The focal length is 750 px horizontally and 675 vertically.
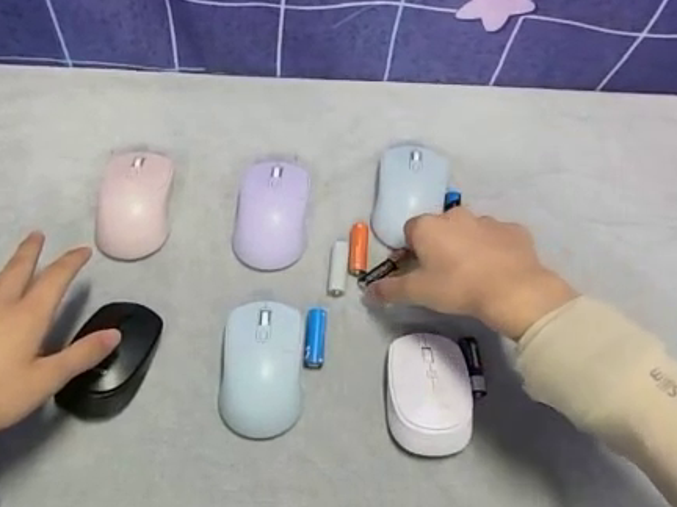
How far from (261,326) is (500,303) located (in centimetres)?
17.7

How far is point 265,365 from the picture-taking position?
1.749 feet

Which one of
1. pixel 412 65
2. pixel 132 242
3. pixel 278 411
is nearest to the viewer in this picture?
pixel 278 411

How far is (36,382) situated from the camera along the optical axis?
43.8 cm

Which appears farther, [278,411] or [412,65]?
[412,65]

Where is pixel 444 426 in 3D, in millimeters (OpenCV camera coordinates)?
(72, 131, 523)

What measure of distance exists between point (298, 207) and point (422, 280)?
147 millimetres

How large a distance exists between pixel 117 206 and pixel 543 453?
38.3 centimetres

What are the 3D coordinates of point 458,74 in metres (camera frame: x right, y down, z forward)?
(0.115, -0.191, 0.712)

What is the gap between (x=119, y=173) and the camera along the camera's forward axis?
2.003ft

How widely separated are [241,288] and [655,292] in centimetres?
33.3

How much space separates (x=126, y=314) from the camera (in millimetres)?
553

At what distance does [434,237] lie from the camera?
51.2 centimetres

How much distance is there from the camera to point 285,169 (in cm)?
62.8

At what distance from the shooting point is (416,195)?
620mm

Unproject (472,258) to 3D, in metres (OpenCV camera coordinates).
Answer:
(0.085, 0.004, 0.481)

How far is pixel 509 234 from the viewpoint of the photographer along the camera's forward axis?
0.517 metres

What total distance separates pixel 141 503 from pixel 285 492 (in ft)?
0.314

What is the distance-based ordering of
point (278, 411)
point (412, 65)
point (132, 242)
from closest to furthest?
point (278, 411) < point (132, 242) < point (412, 65)

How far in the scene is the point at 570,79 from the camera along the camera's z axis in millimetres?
709

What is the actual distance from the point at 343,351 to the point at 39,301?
0.221 m
